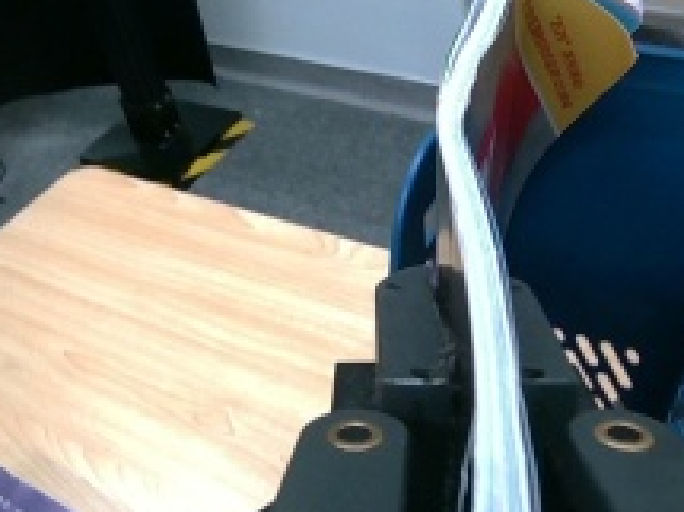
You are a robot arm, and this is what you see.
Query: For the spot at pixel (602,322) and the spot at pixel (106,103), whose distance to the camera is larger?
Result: the spot at pixel (106,103)
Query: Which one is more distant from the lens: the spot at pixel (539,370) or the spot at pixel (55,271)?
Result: the spot at pixel (55,271)
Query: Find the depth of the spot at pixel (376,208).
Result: ~149.9 cm
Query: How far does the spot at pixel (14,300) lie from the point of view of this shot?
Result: ~56.4 cm
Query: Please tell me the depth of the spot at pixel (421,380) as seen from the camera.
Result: ~8.2 cm
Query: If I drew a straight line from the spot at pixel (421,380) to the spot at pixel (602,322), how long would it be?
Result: ~22.1 cm
